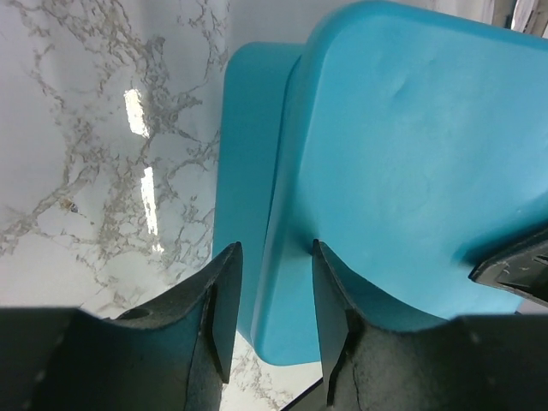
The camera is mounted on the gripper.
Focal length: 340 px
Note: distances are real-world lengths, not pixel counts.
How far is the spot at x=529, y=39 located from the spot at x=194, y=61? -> 15.0 centimeters
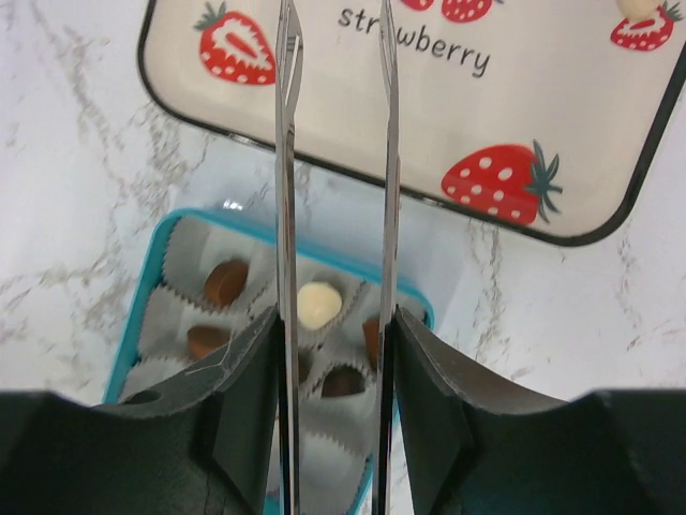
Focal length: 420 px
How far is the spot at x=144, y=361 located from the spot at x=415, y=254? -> 21.1 centimeters
